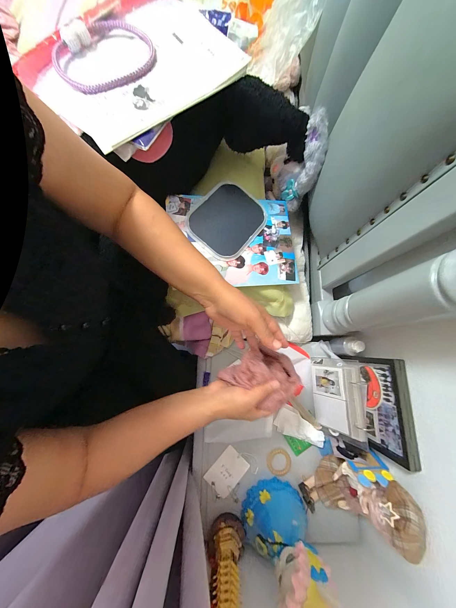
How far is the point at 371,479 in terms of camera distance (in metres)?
0.397

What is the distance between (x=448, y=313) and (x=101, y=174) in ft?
1.454

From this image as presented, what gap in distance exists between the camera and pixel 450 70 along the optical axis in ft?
0.938

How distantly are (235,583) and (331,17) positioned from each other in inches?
48.33

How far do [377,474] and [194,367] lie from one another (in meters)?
0.456

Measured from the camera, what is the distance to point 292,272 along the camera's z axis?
0.477m

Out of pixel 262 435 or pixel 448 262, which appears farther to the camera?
pixel 262 435

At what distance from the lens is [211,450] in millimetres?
514

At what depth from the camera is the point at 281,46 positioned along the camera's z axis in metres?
0.467

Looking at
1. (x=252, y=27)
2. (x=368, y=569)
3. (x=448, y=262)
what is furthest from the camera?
(x=368, y=569)

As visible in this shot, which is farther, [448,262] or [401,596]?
[401,596]

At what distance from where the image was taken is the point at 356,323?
405 millimetres

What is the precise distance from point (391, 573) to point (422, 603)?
0.047m

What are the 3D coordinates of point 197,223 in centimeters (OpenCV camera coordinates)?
(-6.5, -17.1, 44.2)

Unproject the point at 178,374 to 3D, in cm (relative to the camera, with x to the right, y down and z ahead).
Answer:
(-14.0, 19.9, 59.0)

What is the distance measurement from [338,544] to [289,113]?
0.930 m

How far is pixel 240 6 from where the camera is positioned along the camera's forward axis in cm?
46.6

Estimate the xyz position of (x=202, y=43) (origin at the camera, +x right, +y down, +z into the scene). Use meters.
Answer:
(-0.043, -0.444, 0.354)

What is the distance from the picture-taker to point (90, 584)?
297 millimetres

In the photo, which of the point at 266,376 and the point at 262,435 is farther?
the point at 262,435

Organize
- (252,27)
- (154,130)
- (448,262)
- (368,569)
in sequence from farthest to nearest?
(368,569)
(252,27)
(154,130)
(448,262)

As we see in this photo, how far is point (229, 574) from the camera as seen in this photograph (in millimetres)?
372

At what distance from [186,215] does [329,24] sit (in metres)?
0.641
